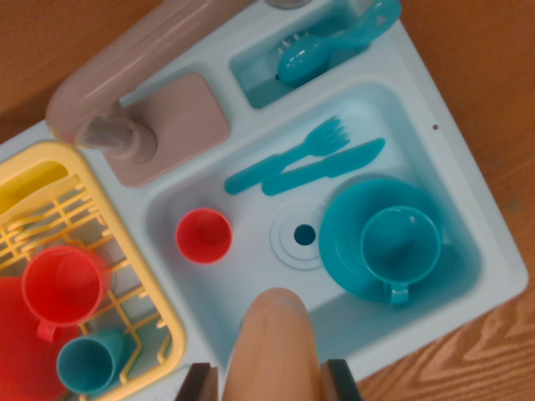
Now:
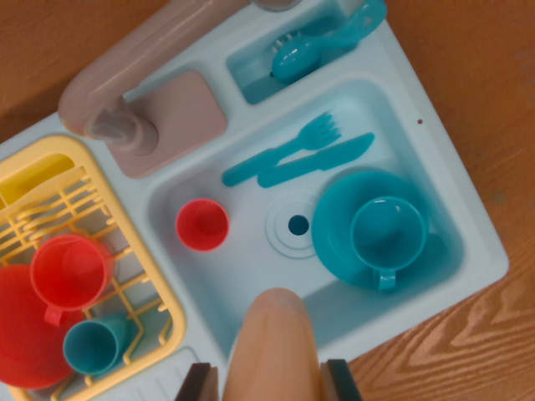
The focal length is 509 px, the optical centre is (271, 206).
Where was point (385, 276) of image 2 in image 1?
[397, 289]
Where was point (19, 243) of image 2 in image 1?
[11, 254]
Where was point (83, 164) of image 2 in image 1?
[77, 172]
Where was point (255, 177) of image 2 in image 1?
[259, 185]
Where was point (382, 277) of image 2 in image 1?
[394, 291]
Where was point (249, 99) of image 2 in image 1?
[254, 103]
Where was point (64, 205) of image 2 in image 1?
[58, 215]
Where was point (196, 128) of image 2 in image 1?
[197, 134]
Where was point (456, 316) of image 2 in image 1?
[469, 329]
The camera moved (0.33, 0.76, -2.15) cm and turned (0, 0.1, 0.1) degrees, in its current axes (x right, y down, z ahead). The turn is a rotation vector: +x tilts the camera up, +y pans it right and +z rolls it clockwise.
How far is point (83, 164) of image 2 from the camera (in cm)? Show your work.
In image 1: (77, 172)
Lens distortion: small
Corrected for the turn = (77, 172) rotated by (0, -0.1, -0.1) degrees = (76, 172)
Disparity in y = 172 - 164 = 8 px, too small to triangulate
Depth by eye ≈ 37.0 cm
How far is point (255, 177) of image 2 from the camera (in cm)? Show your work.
In image 1: (259, 185)
Lens distortion: small
Corrected for the turn = (259, 185) rotated by (0, -0.1, -0.1) degrees = (258, 185)
Disparity in y = 185 - 177 = 8 px, too small to triangulate
Depth by eye ≈ 43.7 cm
